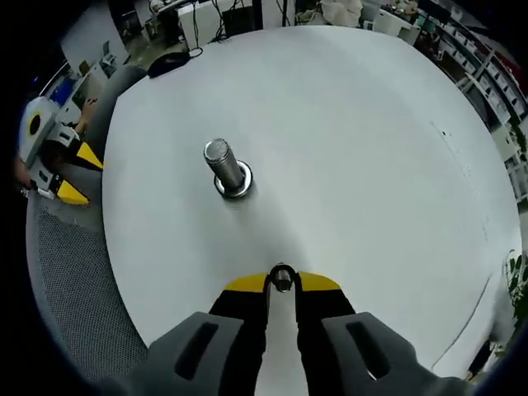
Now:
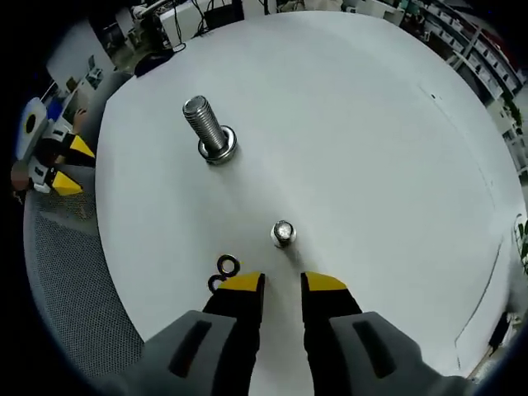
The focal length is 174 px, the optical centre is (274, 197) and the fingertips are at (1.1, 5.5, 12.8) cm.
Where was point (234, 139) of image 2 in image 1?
[251, 177]
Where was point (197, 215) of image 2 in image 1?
[210, 247]
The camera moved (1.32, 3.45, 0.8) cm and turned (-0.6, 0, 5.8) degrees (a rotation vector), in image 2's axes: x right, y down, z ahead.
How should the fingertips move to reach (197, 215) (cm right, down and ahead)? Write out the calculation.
Match in image 1: (210, 247)
Lens distortion: too large to triangulate
Depth ≈ 14.3 cm
Right of the camera ≈ -6.8 cm
Down from the camera ≈ 1.6 cm
Offset = (right, down, depth) - fingertips = (-6.8, 1.6, 14.3) - (1.1, 5.5, 12.8) = (-7.9, -3.9, 1.5) cm
Would the fingertips close on that exact spot? no
